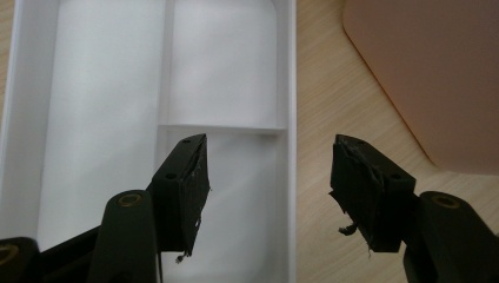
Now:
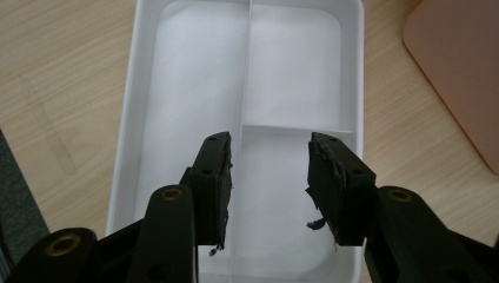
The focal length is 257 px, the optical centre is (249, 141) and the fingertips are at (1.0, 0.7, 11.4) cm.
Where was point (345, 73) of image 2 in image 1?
[280, 63]
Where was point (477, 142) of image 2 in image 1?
[417, 132]
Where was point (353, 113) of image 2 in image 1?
[286, 108]
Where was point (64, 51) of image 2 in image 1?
out of view
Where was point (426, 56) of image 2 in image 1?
[365, 42]
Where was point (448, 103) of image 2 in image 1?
[390, 93]
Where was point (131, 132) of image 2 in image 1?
[21, 137]
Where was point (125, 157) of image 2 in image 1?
[14, 167]
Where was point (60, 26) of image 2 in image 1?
out of view
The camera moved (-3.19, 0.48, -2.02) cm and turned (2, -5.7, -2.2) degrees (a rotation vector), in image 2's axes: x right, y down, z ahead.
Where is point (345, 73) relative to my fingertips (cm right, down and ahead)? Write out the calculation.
In image 1: (280, 63)
Lens distortion: small
With the camera's turn undone = (280, 63) rotated by (-2, 5.7, 2.2) degrees = (309, 73)
Disparity in x = 309 - 345 = -36 px
Pixels from centre = 309 - 249 = 60 px
Depth = (focal length * move right - pixels from centre * move ahead) / disparity = (257 * (-3.19) - 60 * (-2.02)) / (-36) = (-819.83 - (-121.2)) / (-36) = -698.63 / (-36) = 19.4 cm
Right of the camera = (x - centre x) * depth / focal length = (345 - 249) * 19.4 / 257 = 7.2 cm
Down from the camera = (y - centre y) * depth / focal length = (73 - 141) * 19.4 / 257 = -5.1 cm
Offset = (right, down, depth) - fingertips = (7.2, -5.1, 19.4) - (1.0, 0.7, 11.4) = (6.2, -5.8, 8.0) cm
Would the fingertips close on that exact spot? no
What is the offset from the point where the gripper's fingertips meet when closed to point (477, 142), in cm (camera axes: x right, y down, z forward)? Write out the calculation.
In image 1: (417, 132)
Lens distortion: small
With the camera's turn undone = (417, 132) rotated by (-2, 5.7, 2.2) degrees = (456, 148)
Disparity in x = 456 - 477 = -21 px
Pixels from centre = 456 - 249 = 207 px
Depth = (focal length * move right - pixels from centre * move ahead) / disparity = (257 * (-3.19) - 207 * (-2.02)) / (-21) = (-819.83 - (-418.14)) / (-21) = -401.69 / (-21) = 19.1 cm
Right of the camera: about 17.2 cm
Down from the camera: about 0.0 cm
Offset = (right, down, depth) - fingertips = (17.2, 0.0, 19.1) - (1.0, 0.7, 11.4) = (16.2, -0.7, 7.7) cm
Would the fingertips close on that exact spot? no
